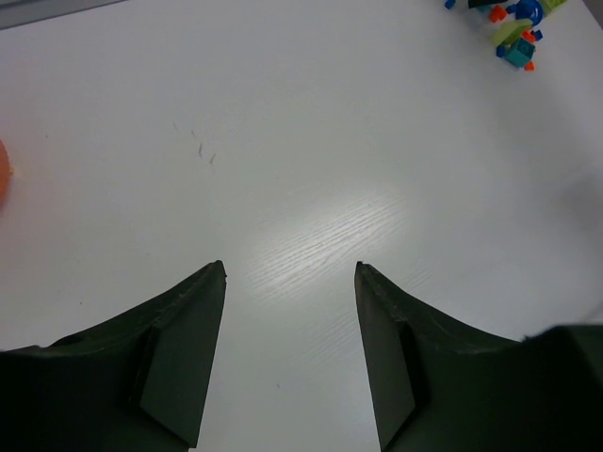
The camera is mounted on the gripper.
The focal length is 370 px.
Q: I want to know how far the point at (72, 122) is from the camera.
A: 0.399 m.
Q: delta depth the point at (484, 185) vs the point at (8, 318)?
A: 0.168 m.
Q: How far apart are the point at (545, 155) and the point at (8, 318) in real space, point to point?
A: 0.700 m.
Q: For this image, determine the depth of the point at (545, 155).
A: 0.551 m.
Q: So how far away from us is the point at (144, 323) in this picture?
A: 0.086 m.
